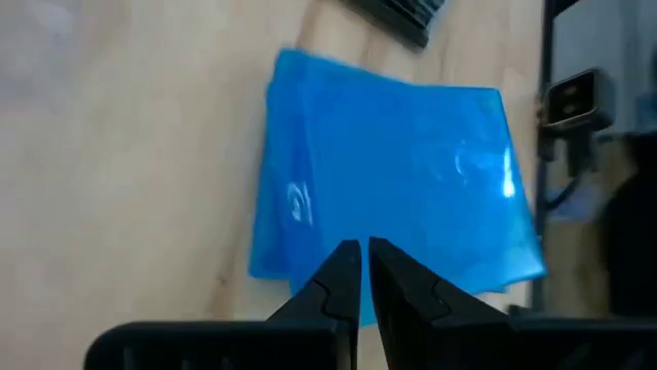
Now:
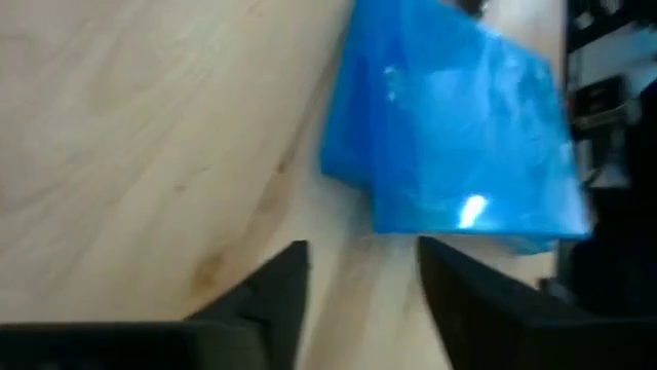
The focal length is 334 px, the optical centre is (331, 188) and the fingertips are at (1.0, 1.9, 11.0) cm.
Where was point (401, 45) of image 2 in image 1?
[307, 147]
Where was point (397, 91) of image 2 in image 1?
[305, 205]
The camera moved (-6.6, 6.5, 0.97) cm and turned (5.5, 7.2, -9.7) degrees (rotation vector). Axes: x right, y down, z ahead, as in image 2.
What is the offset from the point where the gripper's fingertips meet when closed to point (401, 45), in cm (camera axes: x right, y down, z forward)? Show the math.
Same point in image 1: (307, 147)
Lens distortion: small
Corrected for the turn = (307, 147) rotated by (-5.5, -7.2, 9.7) degrees = (269, 172)
Parallax in x = 269 - 401 = -132 px
Pixels from centre = 269 - 331 = -62 px
Depth = (focal length * move right - pixels from centre * move ahead) / parallax = (334 * (-6.6) - (-62) * 0.97) / (-132) = (-2204.4 - (-60.14)) / (-132) = -2144.26 / (-132) = 16.2 cm
Right of the camera = (x - centre x) * depth / focal length = (401 - 331) * 16.2 / 334 = 3.4 cm
Down from the camera = (y - centre y) * depth / focal length = (45 - 188) * 16.2 / 334 = -6.9 cm
From the fingertips = (right, down, depth) - fingertips = (3.4, -6.9, 16.2) - (1.0, 1.9, 11.0) = (2.4, -8.8, 5.2) cm
Between the fingers? no
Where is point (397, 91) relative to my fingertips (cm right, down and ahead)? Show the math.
Same point in image 1: (305, 205)
Lens distortion: small
Corrected for the turn = (305, 205) rotated by (-5.5, -7.2, 9.7) degrees = (257, 230)
Parallax in x = 257 - 397 = -140 px
Pixels from centre = 257 - 331 = -74 px
Depth = (focal length * move right - pixels from centre * move ahead) / parallax = (334 * (-6.6) - (-74) * 0.97) / (-140) = (-2204.4 - (-71.78)) / (-140) = -2132.62 / (-140) = 15.2 cm
Right of the camera = (x - centre x) * depth / focal length = (397 - 331) * 15.2 / 334 = 3.0 cm
Down from the camera = (y - centre y) * depth / focal length = (91 - 188) * 15.2 / 334 = -4.4 cm
From the fingertips = (right, down, depth) - fingertips = (3.0, -4.4, 15.2) - (1.0, 1.9, 11.0) = (2.0, -6.3, 4.2) cm
Between the fingers? no
